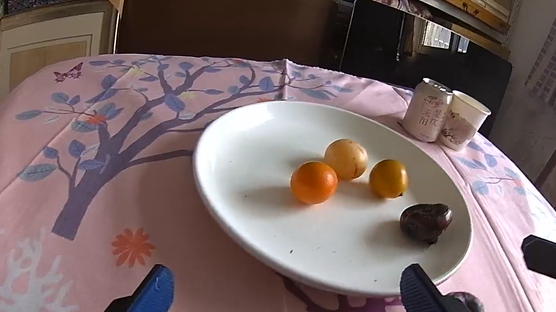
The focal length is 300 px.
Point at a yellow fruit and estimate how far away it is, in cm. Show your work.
Location: (347, 157)
Opposite edges: (332, 142), (361, 174)
Size in the image = sqrt((361 - 332)^2 + (174 - 142)^2) = 43 px
Actual size ≈ 4.1 cm
Distance = focal length * actual size / size in the image = 300 * 4.1 / 43 = 28.6 cm
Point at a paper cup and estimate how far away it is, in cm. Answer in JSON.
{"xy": [464, 118], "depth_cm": 39.1}
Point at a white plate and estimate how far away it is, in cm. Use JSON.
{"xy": [347, 244], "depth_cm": 22.0}
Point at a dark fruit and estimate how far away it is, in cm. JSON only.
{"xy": [424, 222], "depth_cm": 21.6}
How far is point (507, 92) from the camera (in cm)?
121.1
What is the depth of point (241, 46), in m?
1.01
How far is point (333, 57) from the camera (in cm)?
108.7
